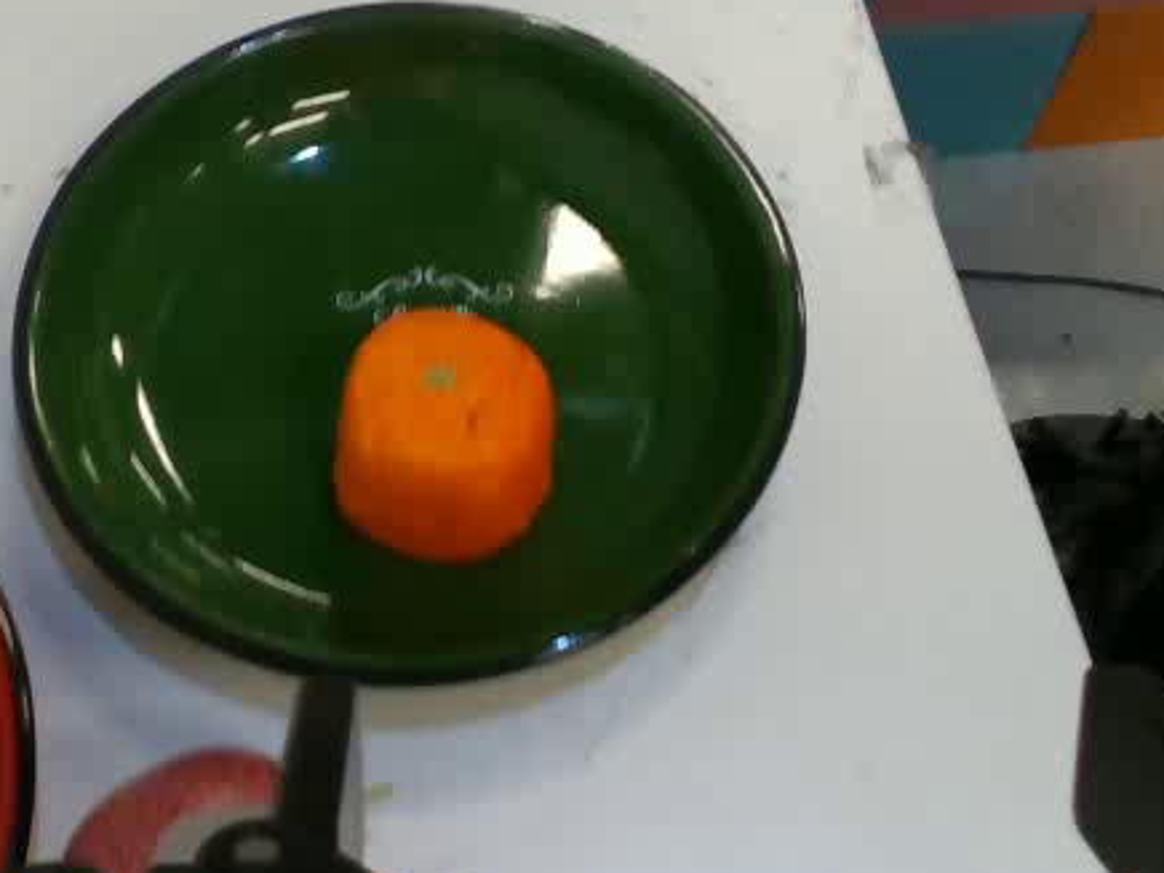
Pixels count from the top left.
Edge to edge, how wide is the green plate? A rough figure will do.
=> 219 millimetres
In terms of distance to the camera, which is greater: the reddish fruit or the green plate?
=> the green plate
